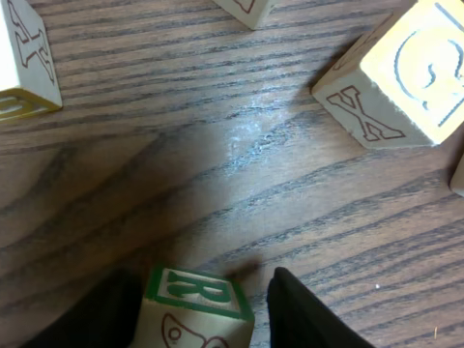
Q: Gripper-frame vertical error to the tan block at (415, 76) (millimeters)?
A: Move the gripper 60 millimeters up.
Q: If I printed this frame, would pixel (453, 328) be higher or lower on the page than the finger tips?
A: Pixel (453, 328) is lower in the frame.
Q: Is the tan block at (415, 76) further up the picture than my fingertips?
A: Yes.
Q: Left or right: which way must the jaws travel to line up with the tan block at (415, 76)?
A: It's right for the tan block at (415, 76).
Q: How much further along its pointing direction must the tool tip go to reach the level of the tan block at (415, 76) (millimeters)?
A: 10 millimeters or so.
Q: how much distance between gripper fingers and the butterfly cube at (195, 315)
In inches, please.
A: About 0.7 inches straight-line.
